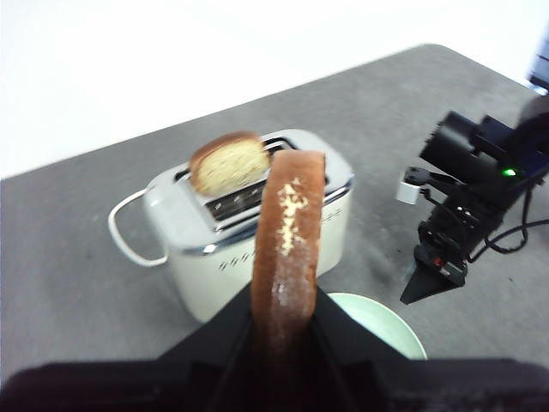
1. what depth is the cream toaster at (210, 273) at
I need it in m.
about 0.436 m
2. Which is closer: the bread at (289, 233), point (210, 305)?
the bread at (289, 233)
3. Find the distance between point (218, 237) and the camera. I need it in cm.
about 42.3 cm
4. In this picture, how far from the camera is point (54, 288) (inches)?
about 23.4 in
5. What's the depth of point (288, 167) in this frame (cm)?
about 10.1 cm
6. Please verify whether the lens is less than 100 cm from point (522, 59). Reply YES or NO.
NO
